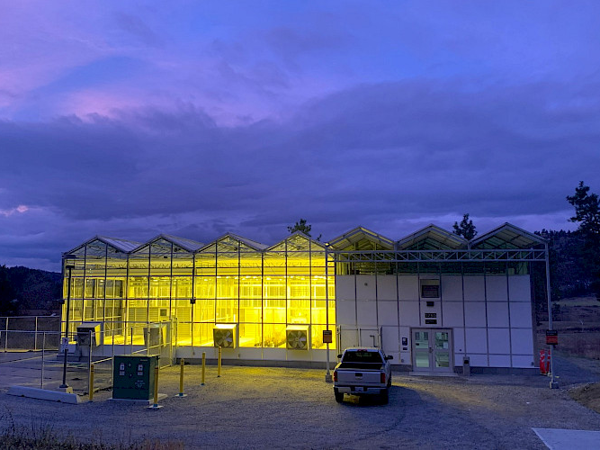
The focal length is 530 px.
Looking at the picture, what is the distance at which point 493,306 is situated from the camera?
2860 cm

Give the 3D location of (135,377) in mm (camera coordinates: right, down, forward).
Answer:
(-5934, 5503, 18797)

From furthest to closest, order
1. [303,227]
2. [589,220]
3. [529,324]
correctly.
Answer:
[303,227], [589,220], [529,324]

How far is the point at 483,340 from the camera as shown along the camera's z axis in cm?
2832

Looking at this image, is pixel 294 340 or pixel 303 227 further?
pixel 303 227

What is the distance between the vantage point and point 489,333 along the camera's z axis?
2834 centimetres

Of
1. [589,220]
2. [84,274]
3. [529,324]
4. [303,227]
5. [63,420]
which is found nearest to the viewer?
[63,420]

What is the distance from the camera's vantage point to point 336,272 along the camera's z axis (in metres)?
30.0

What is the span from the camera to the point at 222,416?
1652cm

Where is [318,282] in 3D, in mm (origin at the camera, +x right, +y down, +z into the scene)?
(1079, 3354, 31279)

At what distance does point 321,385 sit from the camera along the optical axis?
23.4m

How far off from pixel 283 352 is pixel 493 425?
15298 millimetres

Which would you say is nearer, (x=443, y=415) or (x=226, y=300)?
(x=443, y=415)

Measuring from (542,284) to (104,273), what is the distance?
50.2 metres

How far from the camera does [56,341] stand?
38.0 m

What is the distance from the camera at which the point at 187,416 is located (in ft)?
54.0

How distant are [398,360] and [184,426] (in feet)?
52.9

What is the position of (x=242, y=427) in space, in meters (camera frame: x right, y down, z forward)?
(-1.64, 5.74, 14.96)

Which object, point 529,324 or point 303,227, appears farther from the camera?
point 303,227

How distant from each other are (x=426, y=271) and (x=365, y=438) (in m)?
16.7

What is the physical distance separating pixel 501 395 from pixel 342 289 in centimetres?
1059

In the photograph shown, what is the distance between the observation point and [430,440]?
45.7ft

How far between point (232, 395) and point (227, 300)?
1210cm
